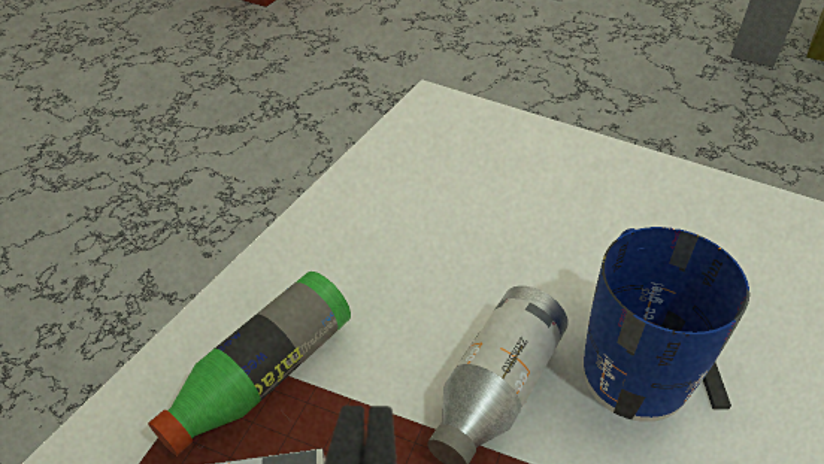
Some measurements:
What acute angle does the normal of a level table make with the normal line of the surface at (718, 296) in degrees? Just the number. 88
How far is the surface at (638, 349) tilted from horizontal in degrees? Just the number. 89
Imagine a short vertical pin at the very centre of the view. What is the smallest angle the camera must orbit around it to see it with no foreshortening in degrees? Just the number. 45
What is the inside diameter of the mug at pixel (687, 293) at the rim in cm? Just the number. 8.8
